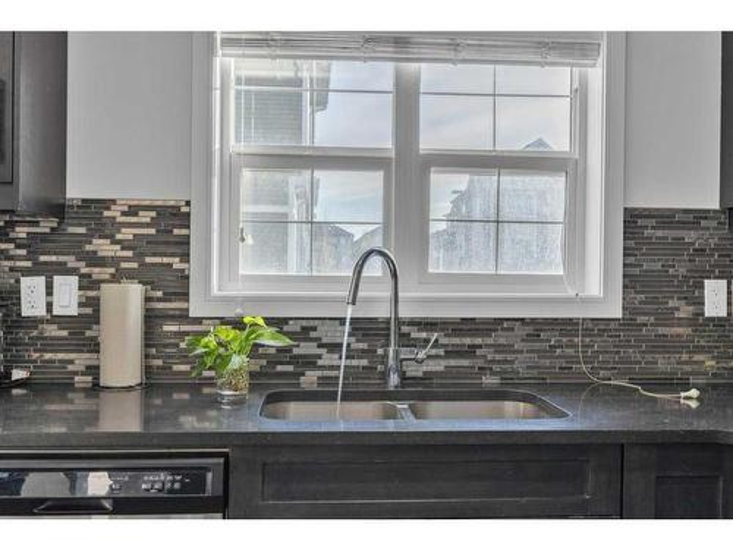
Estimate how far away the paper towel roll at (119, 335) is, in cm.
211.9
